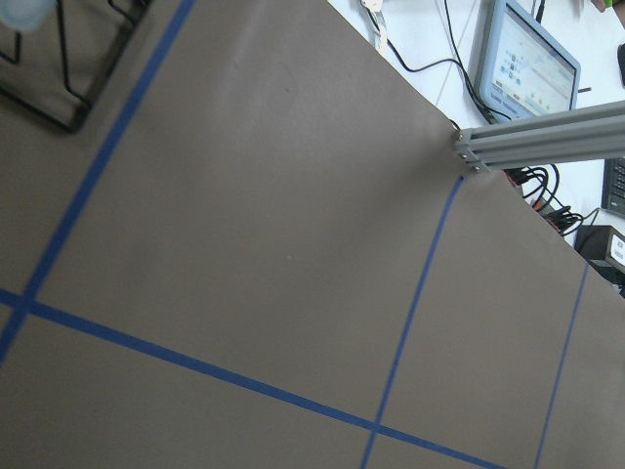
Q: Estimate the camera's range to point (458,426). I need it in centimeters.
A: About 64.3 centimeters from the camera.
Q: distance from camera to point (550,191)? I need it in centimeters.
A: Its depth is about 92.4 centimeters.
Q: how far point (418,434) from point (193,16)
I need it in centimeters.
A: It comes to 55.5 centimeters.
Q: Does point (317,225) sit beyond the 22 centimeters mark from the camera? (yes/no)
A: Yes
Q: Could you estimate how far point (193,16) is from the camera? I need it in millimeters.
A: Estimated at 414 millimeters.
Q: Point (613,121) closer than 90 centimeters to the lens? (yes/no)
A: Yes
